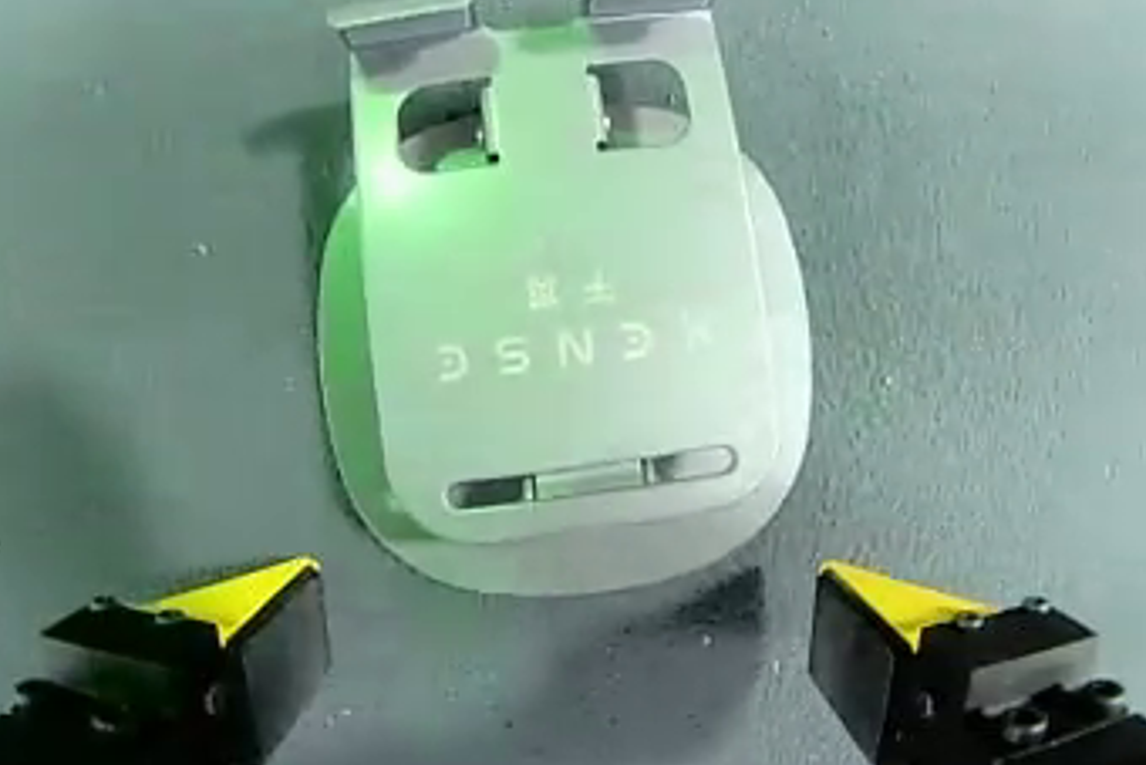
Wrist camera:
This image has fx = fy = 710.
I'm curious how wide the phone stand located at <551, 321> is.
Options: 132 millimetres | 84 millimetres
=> 84 millimetres
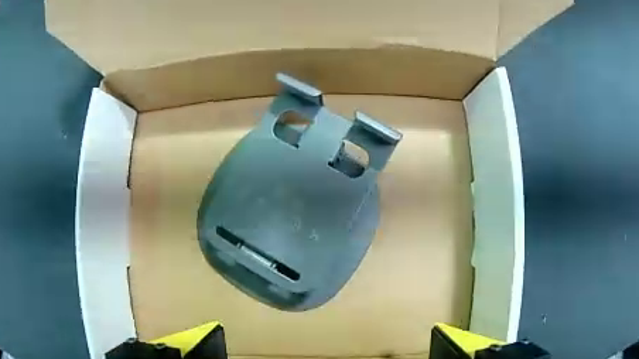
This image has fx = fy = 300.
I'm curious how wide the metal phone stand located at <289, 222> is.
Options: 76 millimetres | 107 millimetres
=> 76 millimetres
